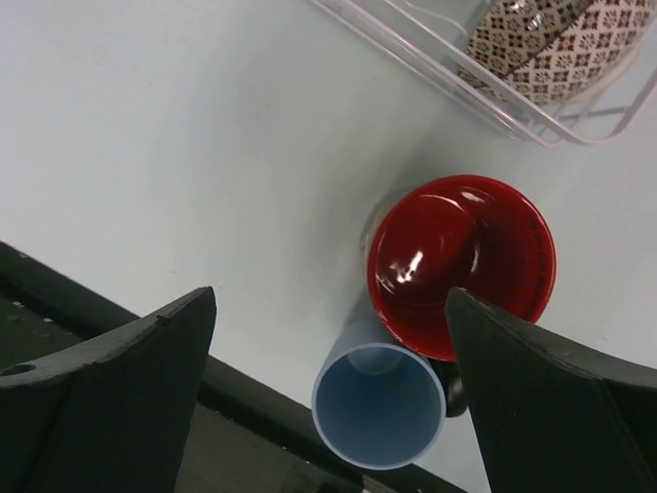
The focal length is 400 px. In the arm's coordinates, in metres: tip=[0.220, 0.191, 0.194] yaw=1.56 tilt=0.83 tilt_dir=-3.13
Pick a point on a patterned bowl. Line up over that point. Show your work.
Patterned bowl: pixel (554, 36)
Where the gripper would land: (342, 253)
Offset right in the image ≈ 0.122 m
Offset up in the image ≈ 0.129 m
Image right, in the arm's axes = (cos(yaw), sin(yaw)) = (cos(1.56), sin(1.56)) = (0.011, 1.000)
Image up, in the arm's axes = (-sin(yaw), cos(yaw)) = (-1.000, 0.011)
Move = offset right × image right + offset up × image up = 0.122 × (0.011, 1.000) + 0.129 × (-1.000, 0.011) = (-0.128, 0.123) m
Goal = tip + move = (0.220, 0.191) + (-0.128, 0.123) = (0.092, 0.314) m
Length of the move = √((-0.128)² + 0.123²) = 0.178 m
Lined up to begin with (within 0.02 m)? 0.178 ≥ 0.02, so no
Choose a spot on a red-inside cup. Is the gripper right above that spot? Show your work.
Red-inside cup: pixel (462, 262)
Where the gripper would land: (342, 253)
Offset right in the image ≈ 0.093 m
Offset up in the image ≈ -0.006 m
Image right, in the arm's axes = (cos(yaw), sin(yaw)) = (cos(1.56), sin(1.56)) = (0.011, 1.000)
Image up, in the arm's axes = (-sin(yaw), cos(yaw)) = (-1.000, 0.011)
Move = offset right × image right + offset up × image up = 0.093 × (0.011, 1.000) + (-0.006) × (-1.000, 0.011) = (0.007, 0.093) m
Goal = tip + move = (0.220, 0.191) + (0.007, 0.093) = (0.227, 0.284) m
Length of the move = √(0.007² + 0.093²) = 0.093 m
Lined up (within 0.02 m)? 0.093 ≥ 0.02, so no
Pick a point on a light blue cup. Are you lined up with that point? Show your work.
Light blue cup: pixel (380, 406)
Where the gripper would land: (342, 253)
Offset right in the image ≈ 0.028 m
Offset up in the image ≈ -0.106 m
Image right, in the arm's axes = (cos(yaw), sin(yaw)) = (cos(1.56), sin(1.56)) = (0.011, 1.000)
Image up, in the arm's axes = (-sin(yaw), cos(yaw)) = (-1.000, 0.011)
Move = offset right × image right + offset up × image up = 0.028 × (0.011, 1.000) + (-0.106) × (-1.000, 0.011) = (0.106, 0.027) m
Goal = tip + move = (0.220, 0.191) + (0.106, 0.027) = (0.326, 0.218) m
Length of the move = √(0.106² + 0.027²) = 0.109 m
Lined up (within 0.02 m)? 0.109 ≥ 0.02, so no
